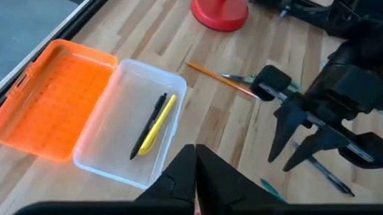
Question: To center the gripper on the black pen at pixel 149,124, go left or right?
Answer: Left, no doubt.

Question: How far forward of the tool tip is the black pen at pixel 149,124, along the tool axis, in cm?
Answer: 29.6 cm from the fingertips.

